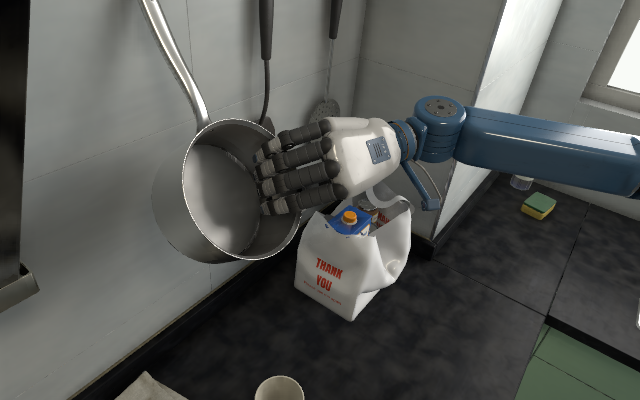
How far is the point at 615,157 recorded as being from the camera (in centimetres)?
59.1

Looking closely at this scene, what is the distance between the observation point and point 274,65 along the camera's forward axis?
0.745m

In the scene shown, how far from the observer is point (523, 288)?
1027mm

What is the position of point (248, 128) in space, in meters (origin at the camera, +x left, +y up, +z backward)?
(0.093, 0.093, -0.562)

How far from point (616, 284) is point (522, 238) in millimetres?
237

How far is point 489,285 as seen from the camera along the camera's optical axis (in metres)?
1.025

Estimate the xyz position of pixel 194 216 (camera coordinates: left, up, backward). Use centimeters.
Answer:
(16.6, -2.2, -56.9)

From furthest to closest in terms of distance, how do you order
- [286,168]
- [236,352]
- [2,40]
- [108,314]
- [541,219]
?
[541,219], [236,352], [108,314], [286,168], [2,40]

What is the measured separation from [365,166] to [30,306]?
1.535ft

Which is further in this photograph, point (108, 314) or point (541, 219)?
point (541, 219)

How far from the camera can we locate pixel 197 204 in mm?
576

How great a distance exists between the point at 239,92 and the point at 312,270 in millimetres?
400

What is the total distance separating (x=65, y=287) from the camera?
0.583 m

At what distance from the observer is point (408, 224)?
940mm

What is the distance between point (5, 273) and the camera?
1.307 ft

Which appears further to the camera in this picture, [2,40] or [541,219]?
[541,219]

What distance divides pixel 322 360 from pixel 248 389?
147mm

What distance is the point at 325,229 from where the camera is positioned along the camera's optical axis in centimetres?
85.1

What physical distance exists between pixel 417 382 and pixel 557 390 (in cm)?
52.7

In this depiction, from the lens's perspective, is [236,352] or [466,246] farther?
[466,246]

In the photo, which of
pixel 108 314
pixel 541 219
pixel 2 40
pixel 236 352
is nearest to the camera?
pixel 2 40

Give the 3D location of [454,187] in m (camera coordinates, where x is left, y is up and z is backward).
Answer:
(-0.322, 0.030, -1.032)

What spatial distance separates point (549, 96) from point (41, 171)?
4.356ft
